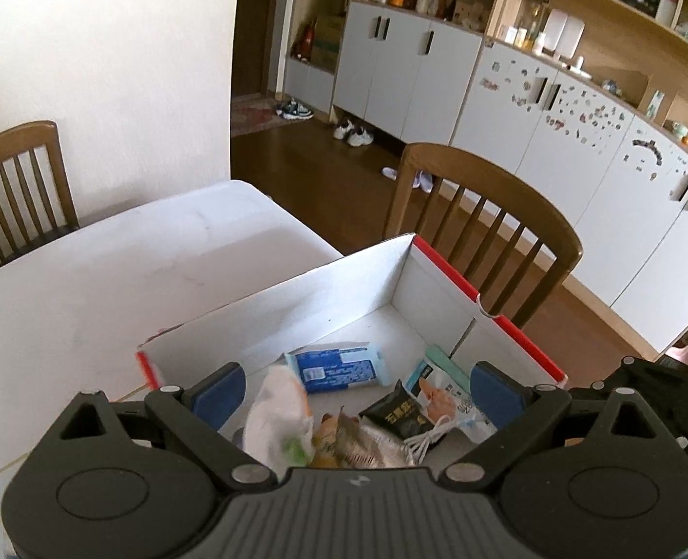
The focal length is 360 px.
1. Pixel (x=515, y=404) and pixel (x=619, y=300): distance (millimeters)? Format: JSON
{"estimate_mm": 1918}
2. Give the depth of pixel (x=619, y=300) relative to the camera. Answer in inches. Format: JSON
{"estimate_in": 58}
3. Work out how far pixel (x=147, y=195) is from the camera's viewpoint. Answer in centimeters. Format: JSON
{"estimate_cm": 114}
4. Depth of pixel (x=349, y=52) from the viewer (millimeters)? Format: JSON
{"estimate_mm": 2090}
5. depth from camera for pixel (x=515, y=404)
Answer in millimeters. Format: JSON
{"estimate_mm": 102}
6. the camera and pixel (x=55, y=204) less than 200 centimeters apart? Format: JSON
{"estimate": true}
